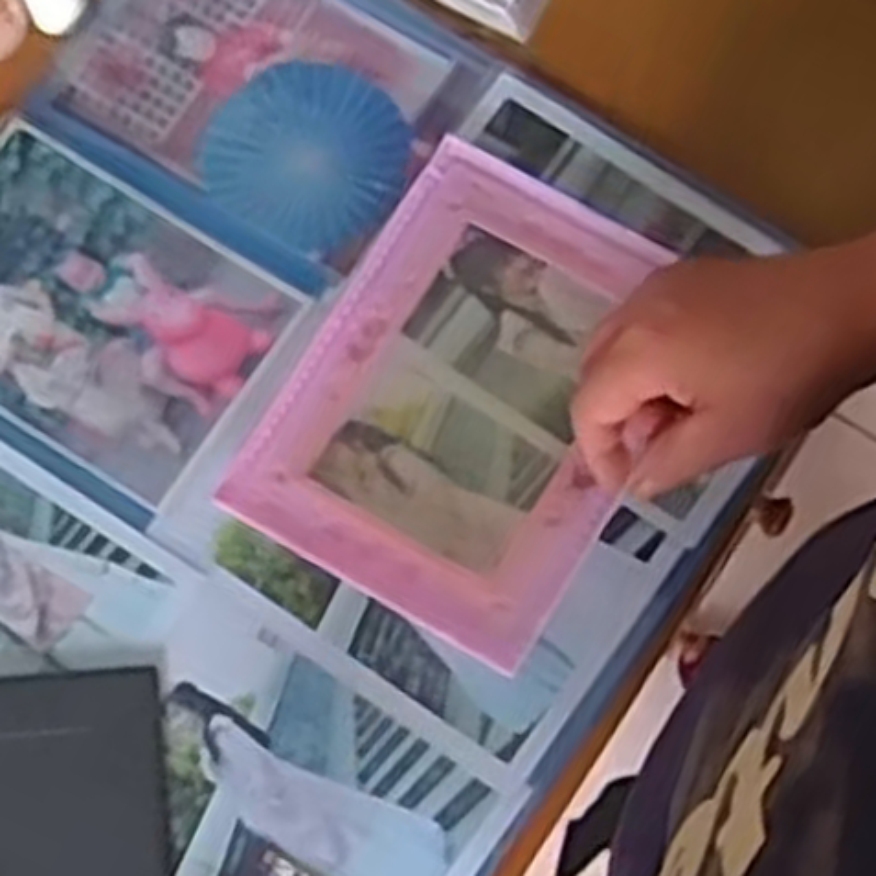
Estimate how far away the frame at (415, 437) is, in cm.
66.4
